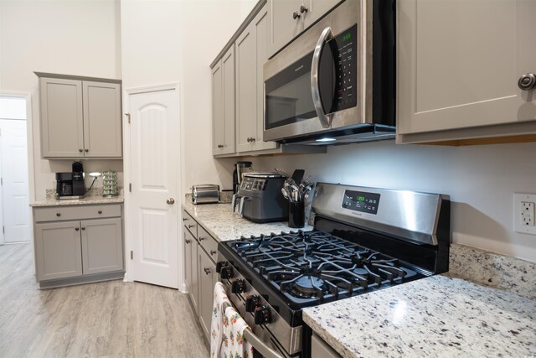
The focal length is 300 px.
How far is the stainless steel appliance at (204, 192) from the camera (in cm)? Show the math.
Endpoints: (191, 194), (220, 194)
Physical size: about 28.3 cm
Size in pixels = 220 - 191 = 29 px
Depth = focal length * physical size / size in pixels = 300 * 28.3 / 29 = 292.8 cm
